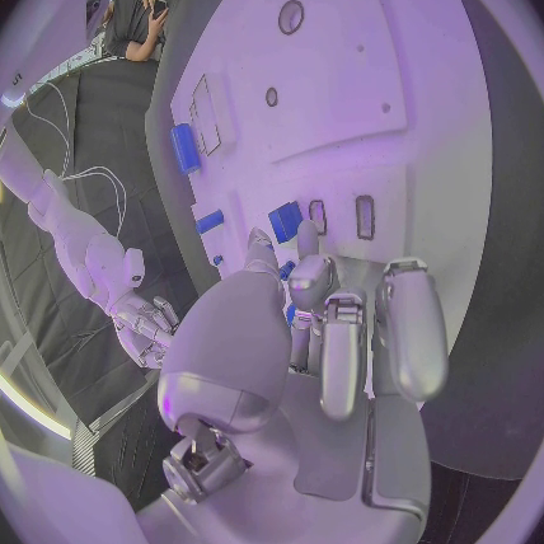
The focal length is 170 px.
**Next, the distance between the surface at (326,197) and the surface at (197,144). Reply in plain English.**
The actual distance between the surface at (326,197) and the surface at (197,144) is close to 21.2 centimeters.

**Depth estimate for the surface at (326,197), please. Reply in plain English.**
The surface at (326,197) is at a depth of 11.4 centimeters.

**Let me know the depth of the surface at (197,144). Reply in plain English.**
In camera coordinates, the surface at (197,144) has a depth of 21.8 centimeters.

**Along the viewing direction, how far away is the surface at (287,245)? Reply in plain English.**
Looking through the camera, the surface at (287,245) is about 17.2 centimeters away.

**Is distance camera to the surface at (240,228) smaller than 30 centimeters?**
Yes.

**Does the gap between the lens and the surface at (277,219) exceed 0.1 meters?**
Yes.

